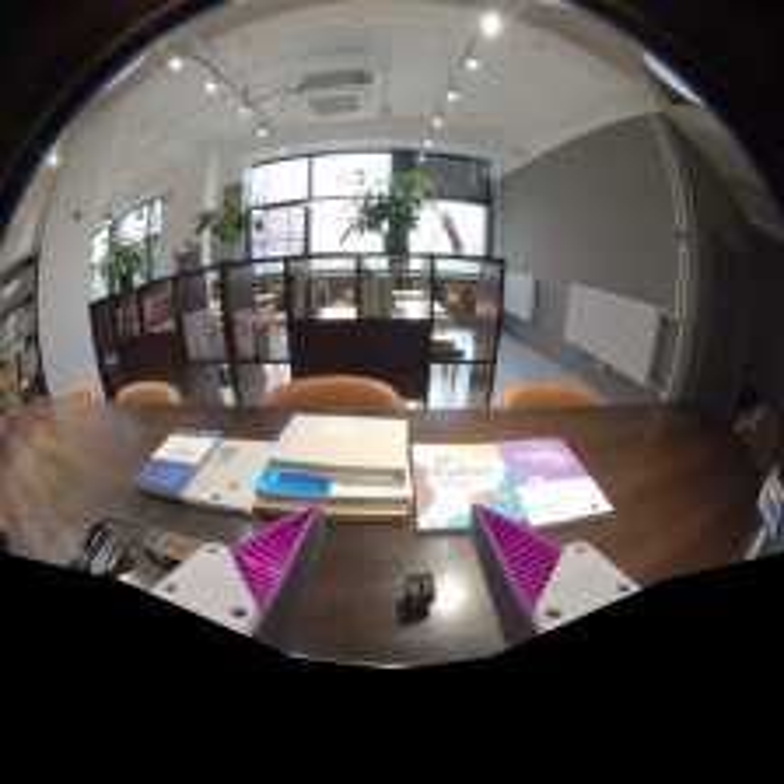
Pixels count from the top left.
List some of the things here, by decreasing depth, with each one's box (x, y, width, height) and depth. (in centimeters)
1. white radiator: [504, 273, 32, 49]; 470.4 cm
2. white radiator: [564, 284, 98, 101]; 233.6 cm
3. dark wooden bookshelf: [91, 252, 413, 154]; 165.7 cm
4. green potted plant: [192, 196, 70, 63]; 157.9 cm
5. green potted plant: [340, 172, 98, 84]; 143.7 cm
6. orange chair: [500, 385, 102, 25]; 95.3 cm
7. orange chair: [262, 374, 144, 36]; 94.0 cm
8. orange chair: [116, 382, 66, 24]; 91.2 cm
9. blue book: [133, 427, 87, 70]; 59.7 cm
10. thick beige book: [270, 413, 140, 70]; 53.7 cm
11. white book: [178, 438, 95, 76]; 53.3 cm
12. purple book: [497, 438, 115, 90]; 53.1 cm
13. small black device: [406, 574, 28, 35]; 33.1 cm

